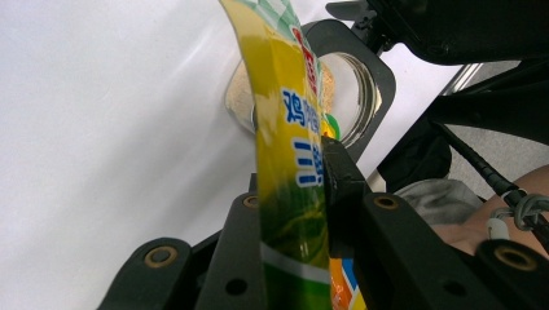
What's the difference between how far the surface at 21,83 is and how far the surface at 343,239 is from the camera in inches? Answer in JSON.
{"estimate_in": 3.0}

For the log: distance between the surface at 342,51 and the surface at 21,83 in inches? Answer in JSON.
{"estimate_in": 7.2}

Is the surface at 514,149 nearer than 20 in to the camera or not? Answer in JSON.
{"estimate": false}

